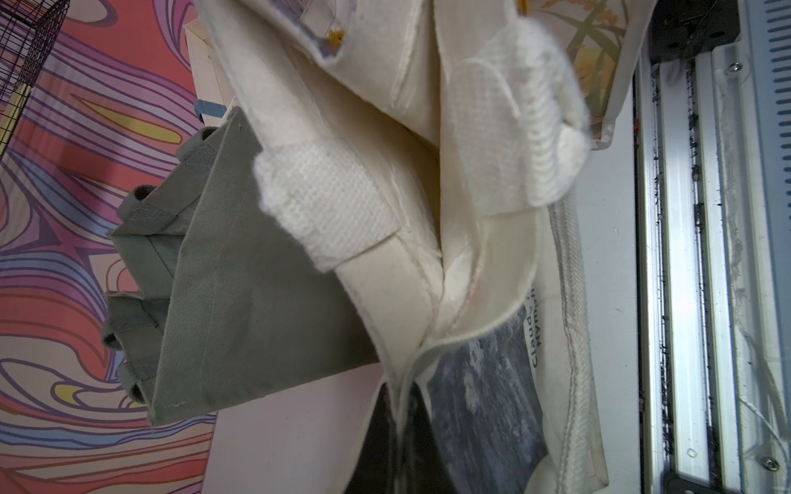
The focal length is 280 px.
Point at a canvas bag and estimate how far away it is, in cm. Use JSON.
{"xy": [342, 163], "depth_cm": 7.1}
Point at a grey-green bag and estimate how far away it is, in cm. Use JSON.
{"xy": [237, 325], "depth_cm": 20.6}
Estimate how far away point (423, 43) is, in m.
0.070
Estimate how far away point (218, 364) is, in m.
0.194
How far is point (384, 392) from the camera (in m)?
0.087
